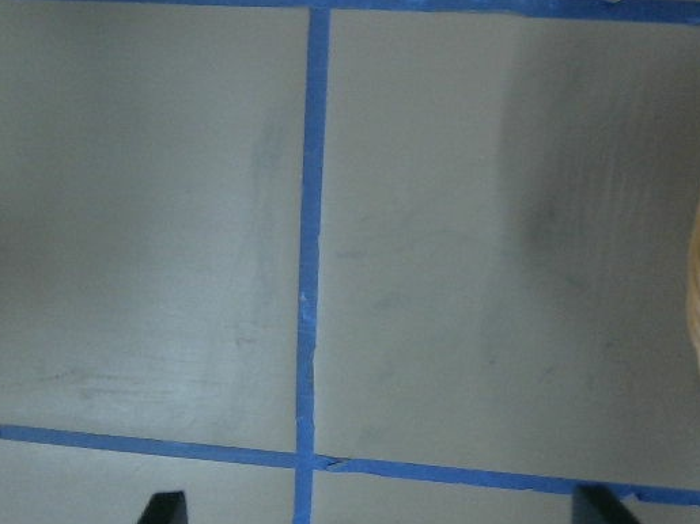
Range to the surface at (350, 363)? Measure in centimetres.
Roughly 33.0 centimetres.
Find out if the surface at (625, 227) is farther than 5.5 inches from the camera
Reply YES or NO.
YES.
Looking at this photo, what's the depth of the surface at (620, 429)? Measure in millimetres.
Maybe 332 millimetres.
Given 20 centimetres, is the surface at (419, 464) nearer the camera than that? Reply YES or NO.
NO.
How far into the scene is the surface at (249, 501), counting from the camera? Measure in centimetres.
Its depth is about 35.7 centimetres.
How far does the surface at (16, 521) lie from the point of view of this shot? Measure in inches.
The depth is 14.5 inches.
